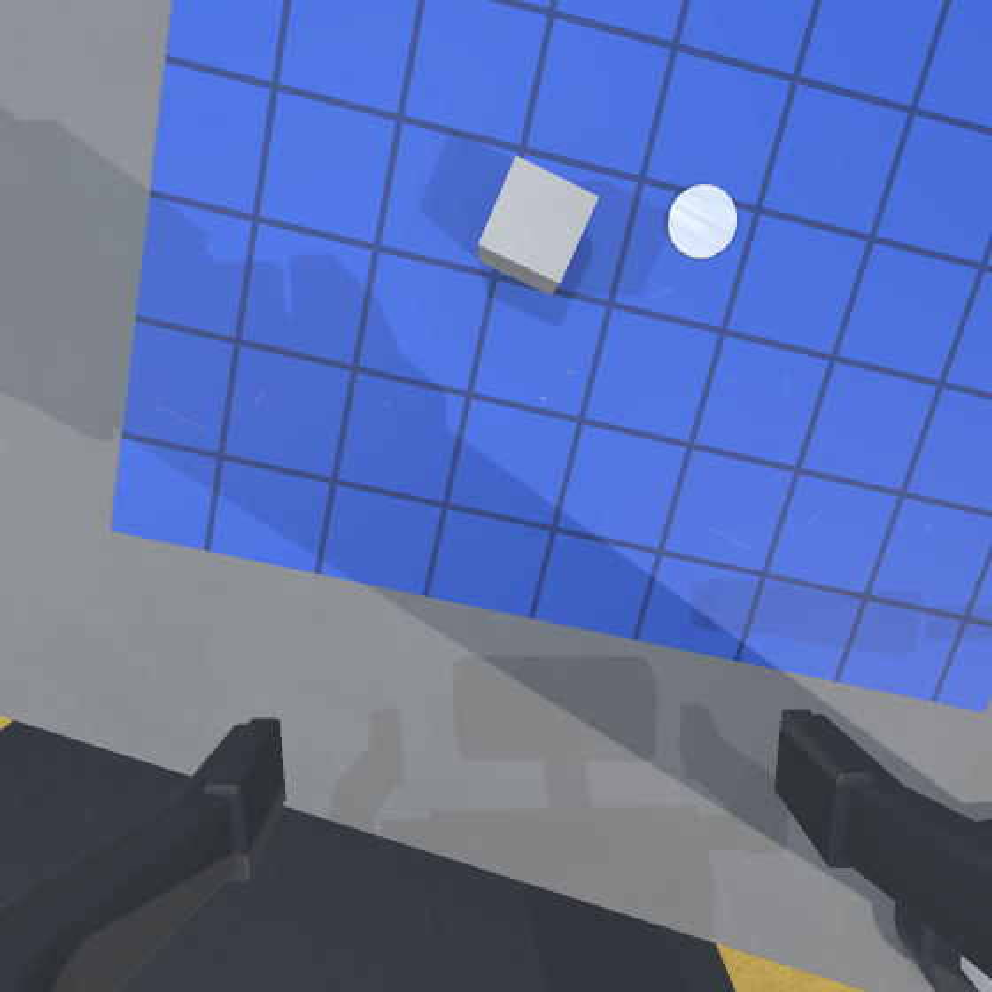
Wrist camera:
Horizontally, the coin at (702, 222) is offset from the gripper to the right.
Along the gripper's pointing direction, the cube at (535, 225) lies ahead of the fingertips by 9 centimeters.
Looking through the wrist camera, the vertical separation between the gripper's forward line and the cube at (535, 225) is 13 centimeters up.
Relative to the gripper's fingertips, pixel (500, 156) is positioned 0 centimeters to the left, 16 centimeters up and 12 centimeters forward.
